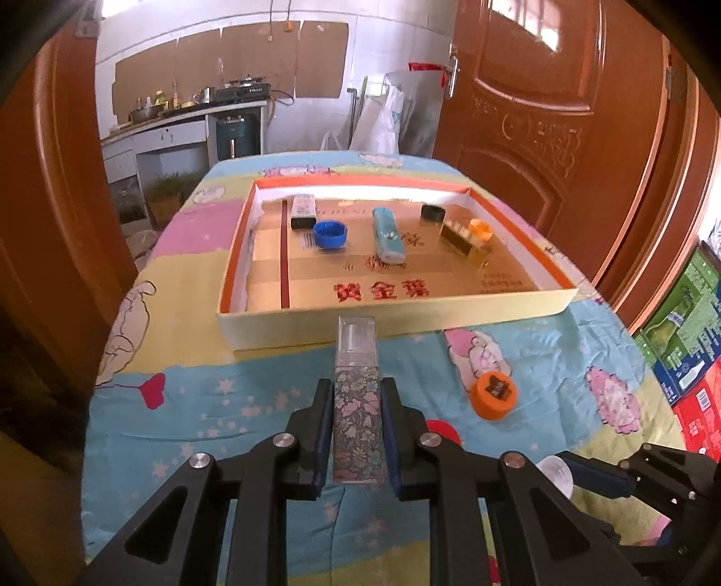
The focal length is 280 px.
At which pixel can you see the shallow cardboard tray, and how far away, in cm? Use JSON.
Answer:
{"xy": [397, 320], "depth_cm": 17.2}

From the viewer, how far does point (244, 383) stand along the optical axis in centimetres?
14.9

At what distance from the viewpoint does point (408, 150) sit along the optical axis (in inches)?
58.22

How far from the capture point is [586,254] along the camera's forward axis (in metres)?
0.475

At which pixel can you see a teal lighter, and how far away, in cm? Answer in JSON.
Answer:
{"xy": [388, 235], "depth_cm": 24.3}

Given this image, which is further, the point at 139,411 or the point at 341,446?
the point at 139,411

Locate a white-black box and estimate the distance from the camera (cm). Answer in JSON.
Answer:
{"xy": [303, 210], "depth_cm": 26.4}

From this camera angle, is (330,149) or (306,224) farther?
(330,149)

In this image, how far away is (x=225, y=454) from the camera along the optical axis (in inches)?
4.64

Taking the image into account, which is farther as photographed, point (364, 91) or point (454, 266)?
point (364, 91)

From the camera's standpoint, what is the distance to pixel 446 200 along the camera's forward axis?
14.00 inches

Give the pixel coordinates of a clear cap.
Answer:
[357, 342]

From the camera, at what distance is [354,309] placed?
6.18 inches

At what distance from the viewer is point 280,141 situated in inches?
65.03

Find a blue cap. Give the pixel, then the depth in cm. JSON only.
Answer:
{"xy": [331, 233], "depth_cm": 24.9}

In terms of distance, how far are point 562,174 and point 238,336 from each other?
75.4 centimetres

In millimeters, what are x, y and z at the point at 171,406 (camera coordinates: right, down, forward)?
(-108, 53, 128)

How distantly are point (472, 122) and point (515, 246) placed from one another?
76.6cm

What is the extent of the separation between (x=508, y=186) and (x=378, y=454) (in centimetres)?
84.8

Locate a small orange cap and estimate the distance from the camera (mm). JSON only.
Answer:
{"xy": [480, 228], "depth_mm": 290}

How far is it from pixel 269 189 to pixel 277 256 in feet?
0.431

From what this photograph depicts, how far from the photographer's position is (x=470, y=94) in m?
0.682

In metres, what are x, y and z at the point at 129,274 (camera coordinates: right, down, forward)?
(-0.217, -0.039, 0.195)
